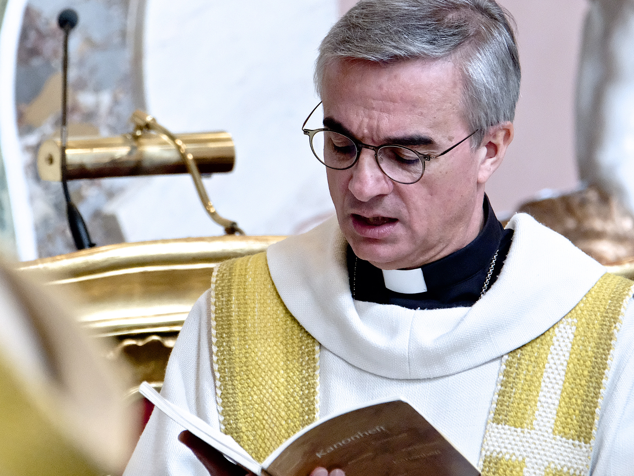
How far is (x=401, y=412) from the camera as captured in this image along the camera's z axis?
9.94 feet

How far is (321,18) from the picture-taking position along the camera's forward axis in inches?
355

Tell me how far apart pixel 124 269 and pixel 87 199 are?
10.4 feet

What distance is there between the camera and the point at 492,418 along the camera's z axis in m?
3.77

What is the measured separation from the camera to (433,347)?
3.75m

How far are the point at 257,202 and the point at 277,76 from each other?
2.04 feet

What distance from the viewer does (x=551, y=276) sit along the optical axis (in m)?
3.88

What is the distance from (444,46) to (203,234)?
4.93 metres

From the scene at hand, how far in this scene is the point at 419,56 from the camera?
3.57 m

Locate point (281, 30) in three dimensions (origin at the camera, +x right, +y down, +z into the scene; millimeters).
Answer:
(-170, -1009, 8735)

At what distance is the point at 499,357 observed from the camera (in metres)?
3.85

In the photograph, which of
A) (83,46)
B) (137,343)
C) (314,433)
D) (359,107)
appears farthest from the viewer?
(83,46)

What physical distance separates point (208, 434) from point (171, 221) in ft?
17.2

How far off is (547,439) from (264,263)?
3.02ft

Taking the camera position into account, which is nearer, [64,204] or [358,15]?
[358,15]

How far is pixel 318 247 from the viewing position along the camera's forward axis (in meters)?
4.22

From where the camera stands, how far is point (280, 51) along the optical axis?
28.8ft

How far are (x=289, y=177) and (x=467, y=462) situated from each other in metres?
6.02

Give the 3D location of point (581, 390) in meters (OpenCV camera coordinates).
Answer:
(0.55, 0.32, 3.73)

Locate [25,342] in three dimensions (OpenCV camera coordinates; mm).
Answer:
(-170, 61, 1047)

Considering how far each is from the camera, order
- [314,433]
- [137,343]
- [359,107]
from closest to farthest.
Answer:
[314,433], [359,107], [137,343]

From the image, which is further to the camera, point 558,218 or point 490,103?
point 558,218

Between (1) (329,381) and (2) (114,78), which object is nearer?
(1) (329,381)
